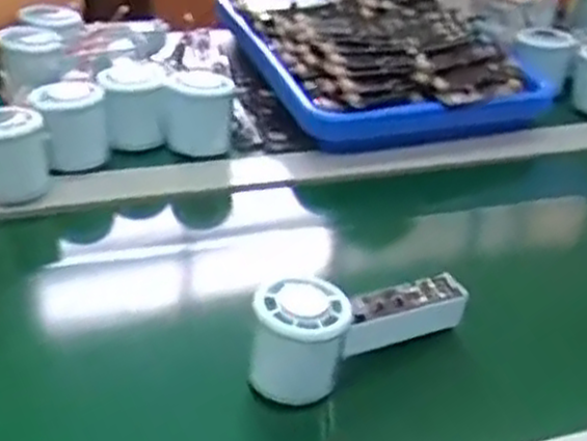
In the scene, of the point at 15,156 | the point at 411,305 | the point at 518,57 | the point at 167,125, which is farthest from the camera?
the point at 518,57

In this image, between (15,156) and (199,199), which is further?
(199,199)

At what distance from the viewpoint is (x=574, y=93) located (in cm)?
83.2

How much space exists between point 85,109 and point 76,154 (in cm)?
3.7

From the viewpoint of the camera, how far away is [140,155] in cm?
70.2

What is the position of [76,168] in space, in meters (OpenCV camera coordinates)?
(-0.177, -0.042, 0.658)

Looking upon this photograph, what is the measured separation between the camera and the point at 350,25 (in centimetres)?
81.0

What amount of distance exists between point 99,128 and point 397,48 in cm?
30.4

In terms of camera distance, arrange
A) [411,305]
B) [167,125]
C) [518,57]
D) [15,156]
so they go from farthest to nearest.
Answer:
1. [518,57]
2. [167,125]
3. [15,156]
4. [411,305]

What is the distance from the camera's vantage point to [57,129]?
637 millimetres

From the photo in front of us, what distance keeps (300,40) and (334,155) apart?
12.4cm

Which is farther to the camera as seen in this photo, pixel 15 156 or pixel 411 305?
pixel 15 156

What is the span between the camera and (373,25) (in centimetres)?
83.0

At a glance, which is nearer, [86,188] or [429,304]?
[429,304]

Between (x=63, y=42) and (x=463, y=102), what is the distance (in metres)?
0.378

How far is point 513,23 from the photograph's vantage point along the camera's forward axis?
0.906 meters

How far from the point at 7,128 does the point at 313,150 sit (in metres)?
0.262

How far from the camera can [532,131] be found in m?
0.769

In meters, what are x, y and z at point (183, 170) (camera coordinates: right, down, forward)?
(-0.098, -0.044, 0.714)

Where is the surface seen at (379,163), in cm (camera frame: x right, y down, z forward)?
(8.0, -5.3, 74.0)

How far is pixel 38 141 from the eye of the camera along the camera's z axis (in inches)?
24.83

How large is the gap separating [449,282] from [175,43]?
1.519ft

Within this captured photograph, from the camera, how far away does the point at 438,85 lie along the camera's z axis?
0.725 meters
